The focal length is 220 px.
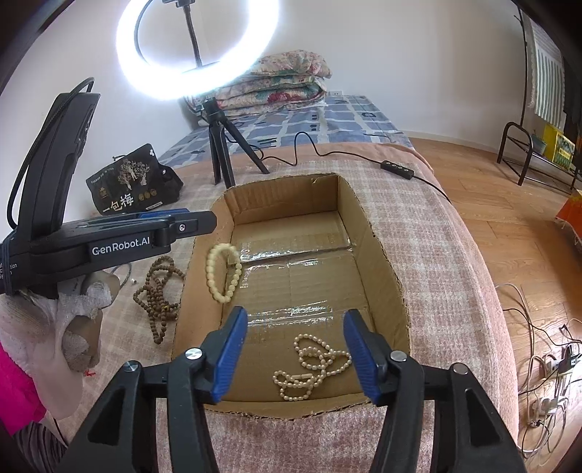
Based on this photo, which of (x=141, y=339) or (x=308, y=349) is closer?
(x=308, y=349)

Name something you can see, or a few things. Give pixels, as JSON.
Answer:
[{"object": "wooden floor", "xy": [502, 204]}]

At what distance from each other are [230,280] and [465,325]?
272 mm

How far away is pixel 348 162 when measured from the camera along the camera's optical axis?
428mm

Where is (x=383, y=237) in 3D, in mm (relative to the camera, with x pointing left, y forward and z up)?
(-119, 273, 21)

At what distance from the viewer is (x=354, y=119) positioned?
73.9cm

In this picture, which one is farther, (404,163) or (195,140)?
(195,140)

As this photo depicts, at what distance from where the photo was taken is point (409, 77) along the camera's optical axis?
100.9 cm

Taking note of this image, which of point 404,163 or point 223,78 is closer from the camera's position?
point 223,78

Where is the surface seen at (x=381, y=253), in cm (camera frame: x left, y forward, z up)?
(-7.6, 18.2, -0.1)

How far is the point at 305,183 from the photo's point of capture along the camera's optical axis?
28.8cm

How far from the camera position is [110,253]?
80mm

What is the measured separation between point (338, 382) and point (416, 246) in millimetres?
189

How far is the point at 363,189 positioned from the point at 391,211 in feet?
0.240

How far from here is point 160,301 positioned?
0.796ft

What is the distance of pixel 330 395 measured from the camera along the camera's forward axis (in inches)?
6.27

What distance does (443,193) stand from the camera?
0.338 meters

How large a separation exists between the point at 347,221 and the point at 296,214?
79mm
